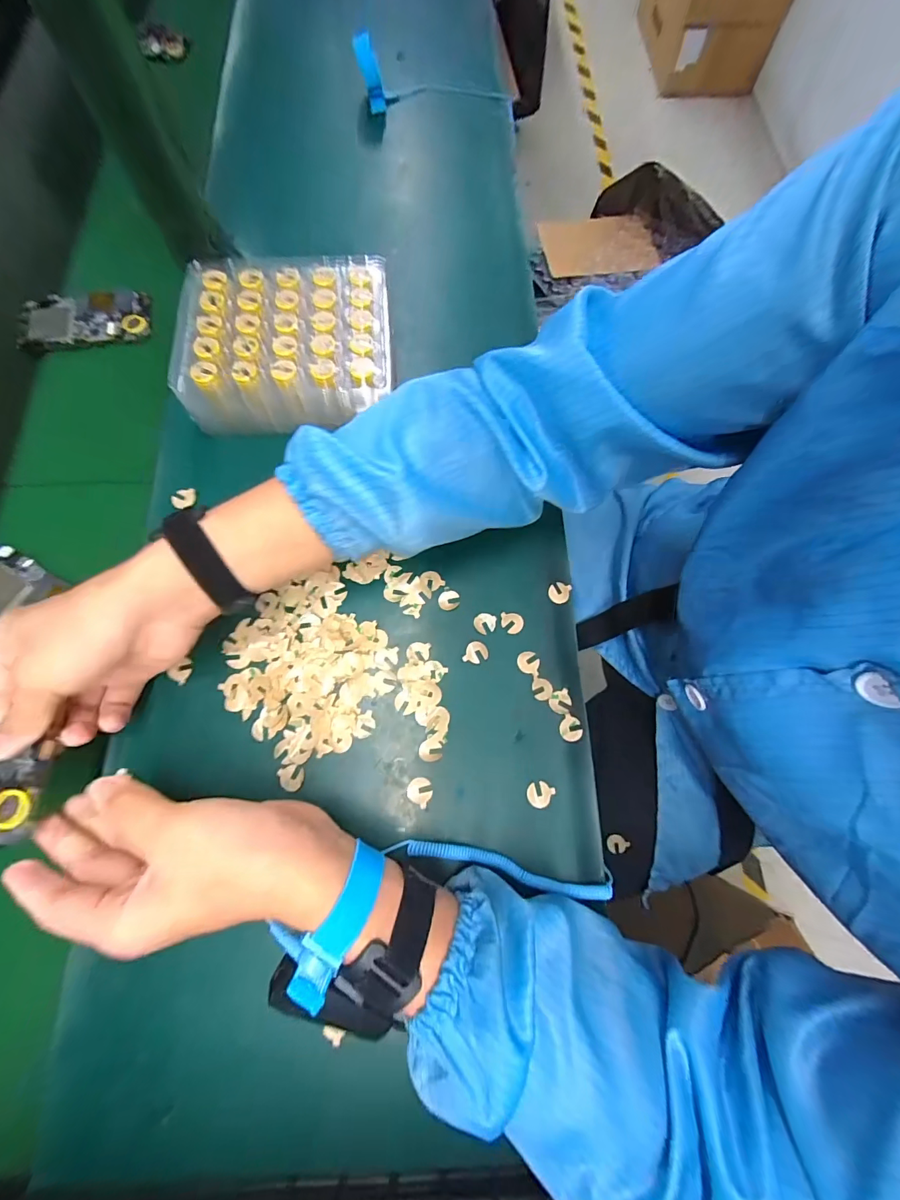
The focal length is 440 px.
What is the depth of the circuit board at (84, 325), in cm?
45.4
